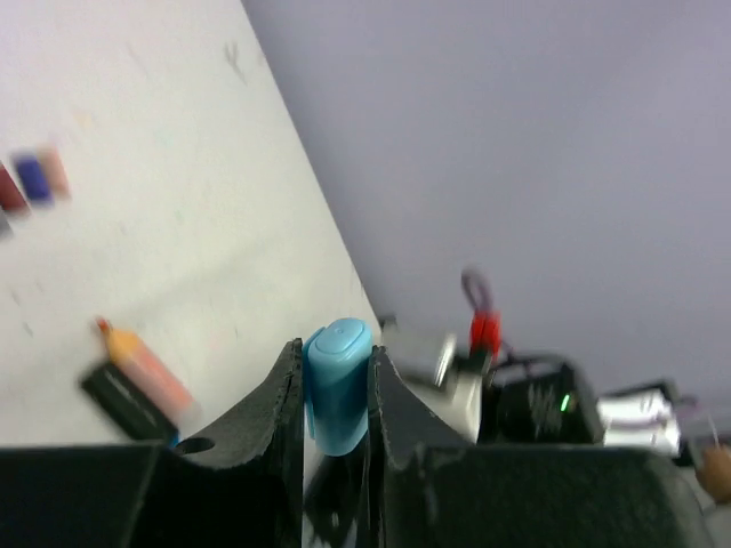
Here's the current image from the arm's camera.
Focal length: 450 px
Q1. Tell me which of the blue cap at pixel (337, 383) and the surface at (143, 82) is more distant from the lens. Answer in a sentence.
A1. Comparing how far the blue cap at pixel (337, 383) and the surface at (143, 82) are from the camera, the farther is the surface at (143, 82).

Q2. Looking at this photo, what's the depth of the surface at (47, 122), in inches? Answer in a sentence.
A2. The surface at (47, 122) sits 11.5 inches from the camera.

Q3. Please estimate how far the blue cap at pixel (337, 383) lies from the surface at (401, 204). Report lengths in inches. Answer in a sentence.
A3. The blue cap at pixel (337, 383) and the surface at (401, 204) are 23.1 inches apart.

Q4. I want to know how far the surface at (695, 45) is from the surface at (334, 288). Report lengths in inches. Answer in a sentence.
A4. Between the surface at (695, 45) and the surface at (334, 288), the distance is 20.6 inches.

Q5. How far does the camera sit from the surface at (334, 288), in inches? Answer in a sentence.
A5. Seen from the camera, the surface at (334, 288) lies at a depth of 23.4 inches.

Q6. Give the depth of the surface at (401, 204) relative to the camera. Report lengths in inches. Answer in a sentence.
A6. The image puts the surface at (401, 204) at a depth of 27.4 inches.

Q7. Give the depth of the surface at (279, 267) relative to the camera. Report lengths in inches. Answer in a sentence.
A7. Looking through the camera, the surface at (279, 267) is about 19.3 inches away.

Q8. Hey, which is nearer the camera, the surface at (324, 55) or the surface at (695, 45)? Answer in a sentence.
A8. Of the two, the surface at (324, 55) and the surface at (695, 45), the one nearest the camera is the surface at (695, 45).

